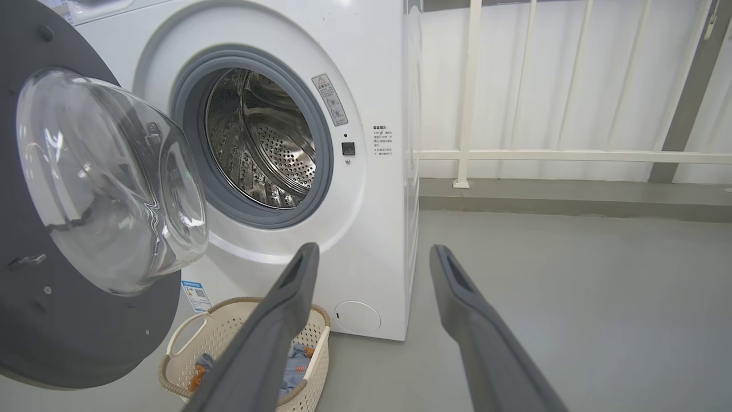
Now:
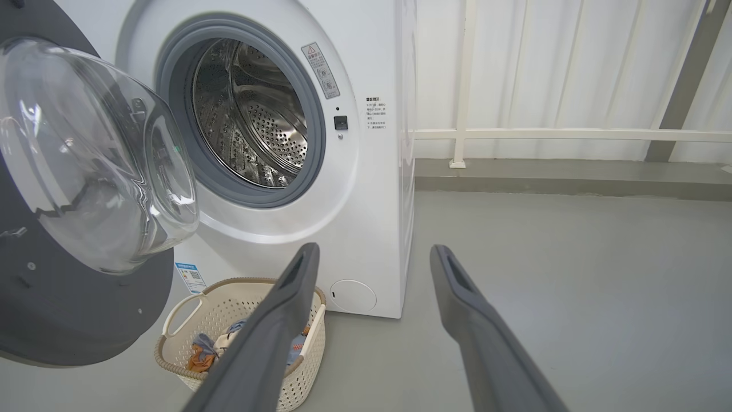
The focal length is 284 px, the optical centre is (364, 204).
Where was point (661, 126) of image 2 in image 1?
[663, 148]
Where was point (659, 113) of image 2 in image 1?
[660, 135]
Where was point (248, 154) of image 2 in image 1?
[256, 174]
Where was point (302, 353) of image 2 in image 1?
[305, 377]
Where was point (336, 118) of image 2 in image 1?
[344, 144]
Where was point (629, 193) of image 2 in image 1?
[633, 215]
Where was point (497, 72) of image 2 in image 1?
[500, 95]
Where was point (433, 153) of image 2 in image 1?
[437, 172]
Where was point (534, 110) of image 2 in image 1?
[536, 132]
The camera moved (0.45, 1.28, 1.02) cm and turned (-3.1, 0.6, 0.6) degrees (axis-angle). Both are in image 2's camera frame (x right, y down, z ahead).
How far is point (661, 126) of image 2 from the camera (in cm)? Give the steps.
Match in image 1: (663, 148)
Lens distortion: too large to triangulate
Estimated depth: about 100.7 cm
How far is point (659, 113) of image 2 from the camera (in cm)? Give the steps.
Match in image 1: (660, 135)
Lens distortion: too large to triangulate
Estimated depth: about 98.3 cm
